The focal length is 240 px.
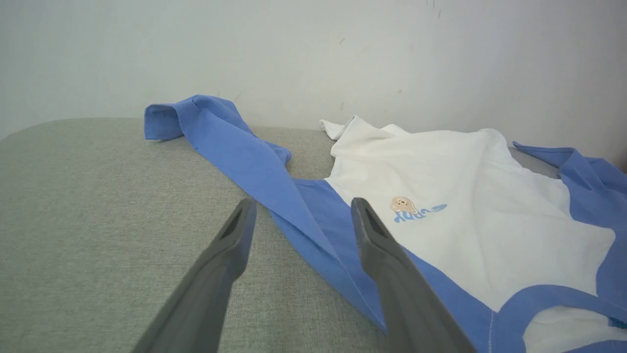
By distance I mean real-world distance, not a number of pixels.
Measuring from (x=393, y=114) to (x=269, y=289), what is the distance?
1.722 ft

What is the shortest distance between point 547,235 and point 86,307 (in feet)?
1.291

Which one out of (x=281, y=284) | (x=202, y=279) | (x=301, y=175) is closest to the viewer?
(x=202, y=279)

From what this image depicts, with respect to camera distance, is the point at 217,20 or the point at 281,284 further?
the point at 217,20

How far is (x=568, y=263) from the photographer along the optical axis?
0.211m

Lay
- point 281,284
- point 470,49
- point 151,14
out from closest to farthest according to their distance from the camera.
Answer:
point 281,284, point 151,14, point 470,49

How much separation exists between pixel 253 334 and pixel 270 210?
0.296ft

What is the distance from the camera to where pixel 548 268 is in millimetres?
204

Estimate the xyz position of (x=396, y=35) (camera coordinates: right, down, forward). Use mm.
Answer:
(169, -271, 477)

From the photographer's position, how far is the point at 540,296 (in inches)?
7.08

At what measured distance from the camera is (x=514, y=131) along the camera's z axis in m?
0.657

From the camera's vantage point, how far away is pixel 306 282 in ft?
0.567

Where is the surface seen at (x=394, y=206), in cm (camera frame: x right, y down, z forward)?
(8.3, 3.6, 24.4)

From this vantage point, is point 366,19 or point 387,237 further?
point 366,19

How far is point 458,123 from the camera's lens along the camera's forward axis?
62.3 cm

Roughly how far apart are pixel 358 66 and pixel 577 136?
0.744 metres

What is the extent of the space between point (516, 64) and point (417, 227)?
22.60 inches

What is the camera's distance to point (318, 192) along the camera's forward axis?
0.812 feet

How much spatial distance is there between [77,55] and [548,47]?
98.5cm

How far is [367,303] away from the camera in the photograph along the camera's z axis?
0.152 metres

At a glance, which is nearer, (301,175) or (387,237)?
(387,237)

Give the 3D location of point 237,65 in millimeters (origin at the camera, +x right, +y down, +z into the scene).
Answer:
(-147, -211, 480)

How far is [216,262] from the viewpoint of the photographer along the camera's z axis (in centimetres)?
7.2
